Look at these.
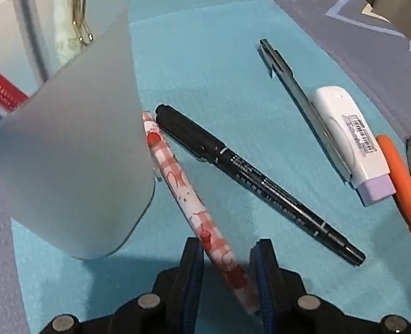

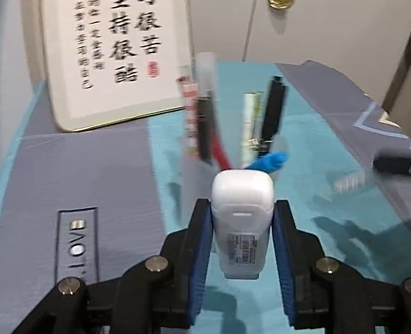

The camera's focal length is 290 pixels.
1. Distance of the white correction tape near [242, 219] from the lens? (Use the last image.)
~111 millimeters
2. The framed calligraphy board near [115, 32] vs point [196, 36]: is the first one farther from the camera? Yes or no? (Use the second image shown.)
No
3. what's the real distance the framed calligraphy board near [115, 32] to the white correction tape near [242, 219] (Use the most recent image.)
~300 millimeters
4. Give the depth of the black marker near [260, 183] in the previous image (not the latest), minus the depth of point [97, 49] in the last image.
-175 millimeters
